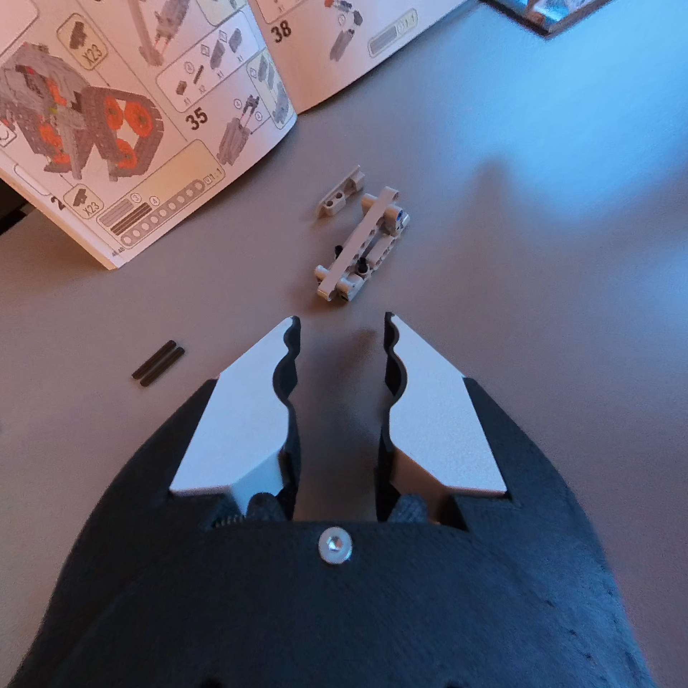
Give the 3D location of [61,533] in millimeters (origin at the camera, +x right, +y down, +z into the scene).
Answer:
(-153, 103, 157)

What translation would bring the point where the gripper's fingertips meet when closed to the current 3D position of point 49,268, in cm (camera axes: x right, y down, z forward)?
(-22.7, -4.4, 7.0)

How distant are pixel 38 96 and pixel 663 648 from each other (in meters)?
0.377

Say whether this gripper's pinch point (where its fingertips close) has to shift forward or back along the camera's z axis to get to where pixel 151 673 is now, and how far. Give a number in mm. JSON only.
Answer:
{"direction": "back", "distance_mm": 115}

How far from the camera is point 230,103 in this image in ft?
0.597

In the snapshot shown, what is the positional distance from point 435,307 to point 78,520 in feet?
0.745

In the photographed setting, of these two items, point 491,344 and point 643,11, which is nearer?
point 491,344

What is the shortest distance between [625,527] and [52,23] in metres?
0.349

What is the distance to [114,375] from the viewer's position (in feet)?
0.598

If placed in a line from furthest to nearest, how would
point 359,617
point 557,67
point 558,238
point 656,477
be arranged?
point 557,67 → point 558,238 → point 656,477 → point 359,617

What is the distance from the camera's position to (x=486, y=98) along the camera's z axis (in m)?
0.196

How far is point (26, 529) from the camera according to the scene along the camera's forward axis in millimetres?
161

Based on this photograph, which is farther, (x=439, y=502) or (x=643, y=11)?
(x=643, y=11)

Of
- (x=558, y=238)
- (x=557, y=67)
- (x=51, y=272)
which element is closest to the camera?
(x=558, y=238)

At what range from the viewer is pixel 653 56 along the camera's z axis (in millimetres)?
182

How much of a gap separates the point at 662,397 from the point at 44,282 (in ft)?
1.263

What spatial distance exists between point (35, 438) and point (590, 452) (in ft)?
0.991

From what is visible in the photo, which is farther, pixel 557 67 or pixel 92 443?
pixel 557 67

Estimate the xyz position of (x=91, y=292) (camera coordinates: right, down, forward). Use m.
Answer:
(-0.182, -0.037, 0.208)

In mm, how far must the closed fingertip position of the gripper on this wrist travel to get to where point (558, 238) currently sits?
125

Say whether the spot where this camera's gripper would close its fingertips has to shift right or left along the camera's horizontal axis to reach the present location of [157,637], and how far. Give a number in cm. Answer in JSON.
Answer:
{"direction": "left", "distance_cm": 2.6}

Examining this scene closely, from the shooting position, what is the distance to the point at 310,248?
0.185 metres

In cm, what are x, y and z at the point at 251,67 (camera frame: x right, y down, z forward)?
(-5.8, -17.4, 18.1)

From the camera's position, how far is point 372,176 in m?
0.194

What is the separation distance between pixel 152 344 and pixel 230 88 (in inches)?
6.58

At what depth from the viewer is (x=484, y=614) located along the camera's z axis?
0.042m

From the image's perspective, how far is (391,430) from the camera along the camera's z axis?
75 millimetres
